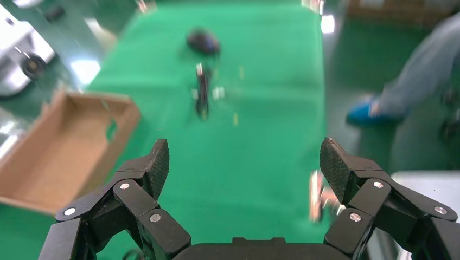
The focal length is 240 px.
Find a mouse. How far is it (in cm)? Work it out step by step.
Pixel: (203, 42)
Opposite edges: (186, 36), (220, 48)
Size in the image = √((220 - 186)² + (48 - 36)²) = 36 px
Physical size ≈ 9.2 cm
Depth = focal length × physical size / size in the image = 240 × 9.2 / 36 = 61.3 cm
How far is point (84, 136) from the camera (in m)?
0.515
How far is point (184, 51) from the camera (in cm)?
65.3
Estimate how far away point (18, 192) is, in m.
0.453
